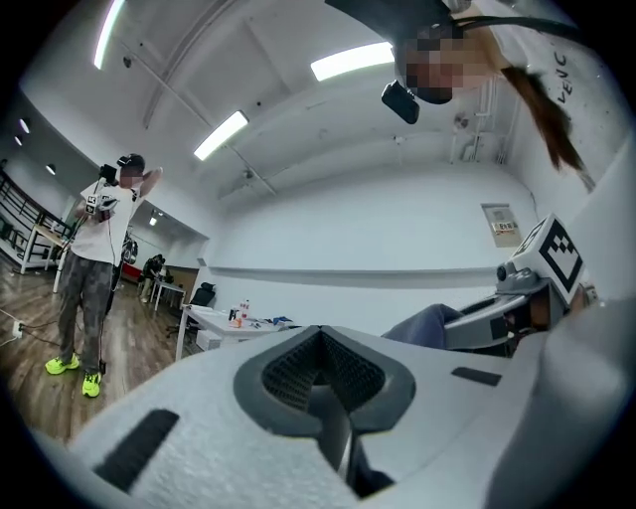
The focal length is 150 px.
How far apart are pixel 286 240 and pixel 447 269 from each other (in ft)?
6.832

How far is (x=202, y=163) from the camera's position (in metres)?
2.513

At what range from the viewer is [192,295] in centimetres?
297.1

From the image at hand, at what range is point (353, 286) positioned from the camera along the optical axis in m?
1.668

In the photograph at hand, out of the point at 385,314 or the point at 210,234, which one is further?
the point at 210,234

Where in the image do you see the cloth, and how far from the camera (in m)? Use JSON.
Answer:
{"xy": [426, 325], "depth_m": 0.120}

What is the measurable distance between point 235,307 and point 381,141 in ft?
9.048

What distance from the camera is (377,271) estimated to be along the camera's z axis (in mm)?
1538

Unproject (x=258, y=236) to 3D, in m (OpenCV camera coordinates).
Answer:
(-1.073, -0.301, 2.596)

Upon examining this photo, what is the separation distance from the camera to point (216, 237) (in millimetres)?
3294

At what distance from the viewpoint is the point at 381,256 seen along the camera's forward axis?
156.6 cm

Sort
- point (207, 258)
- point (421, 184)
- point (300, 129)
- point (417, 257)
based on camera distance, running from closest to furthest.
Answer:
1. point (417, 257)
2. point (421, 184)
3. point (300, 129)
4. point (207, 258)

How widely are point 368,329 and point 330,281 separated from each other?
69.6cm

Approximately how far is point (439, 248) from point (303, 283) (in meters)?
1.659

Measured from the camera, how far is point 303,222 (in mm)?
2244

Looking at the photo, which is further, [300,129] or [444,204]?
[300,129]

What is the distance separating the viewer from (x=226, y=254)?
112.86 inches

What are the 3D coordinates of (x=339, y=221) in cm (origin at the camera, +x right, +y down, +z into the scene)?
(28.2, -42.3, 197.3)
